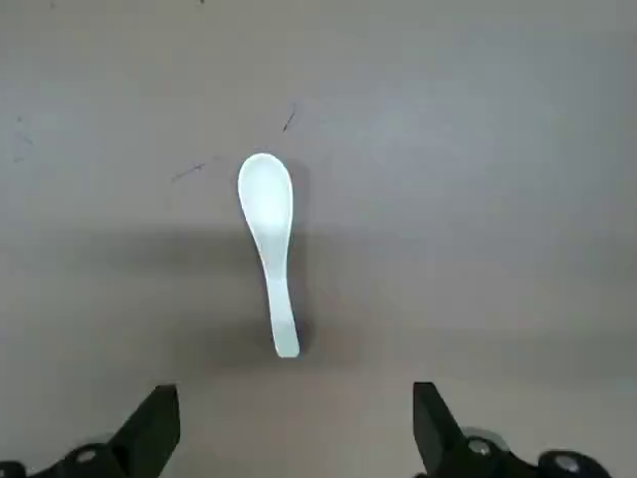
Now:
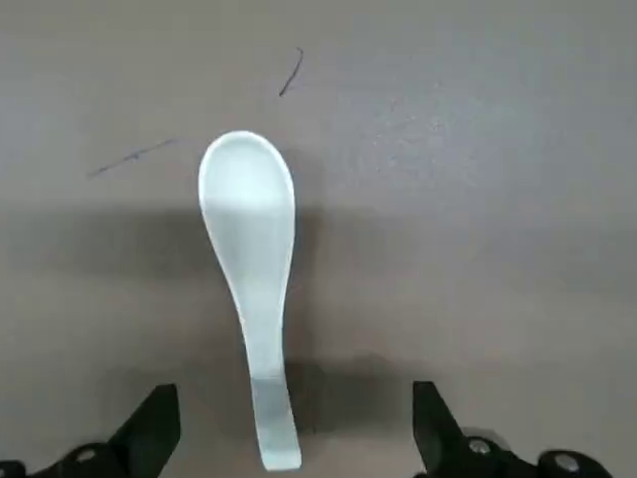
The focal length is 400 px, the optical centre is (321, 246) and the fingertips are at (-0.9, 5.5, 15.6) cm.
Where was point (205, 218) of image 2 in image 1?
[247, 219]
